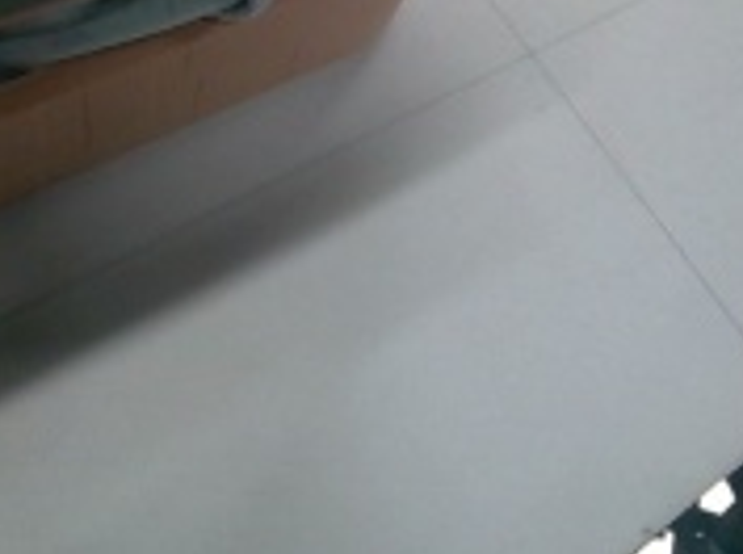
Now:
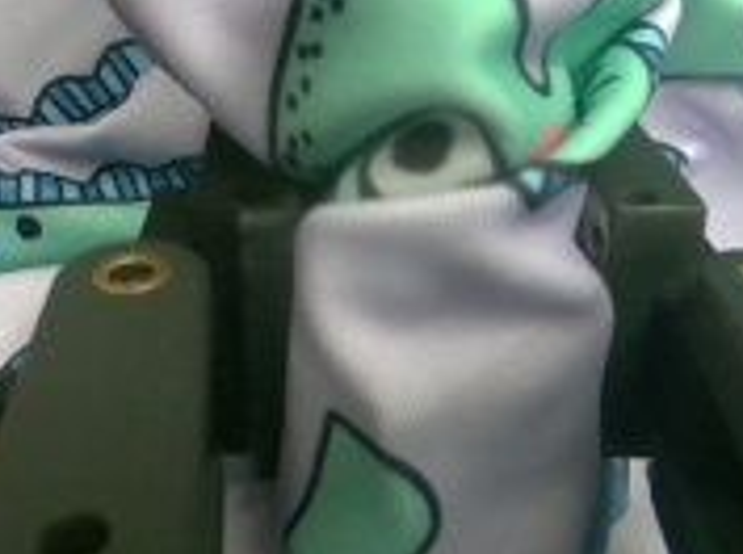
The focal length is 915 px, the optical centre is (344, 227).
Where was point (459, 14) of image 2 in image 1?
out of view
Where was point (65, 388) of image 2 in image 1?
on the gripper
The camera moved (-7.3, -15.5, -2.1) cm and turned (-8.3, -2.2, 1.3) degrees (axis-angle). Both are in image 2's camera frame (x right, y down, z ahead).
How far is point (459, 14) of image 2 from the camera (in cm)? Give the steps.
In image 1: out of view, so can't triangulate
Depth by eye: about 7.3 cm
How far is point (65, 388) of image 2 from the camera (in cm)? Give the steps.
In image 1: it moves with the camera, so can't triangulate
Depth by eye: about 6.4 cm
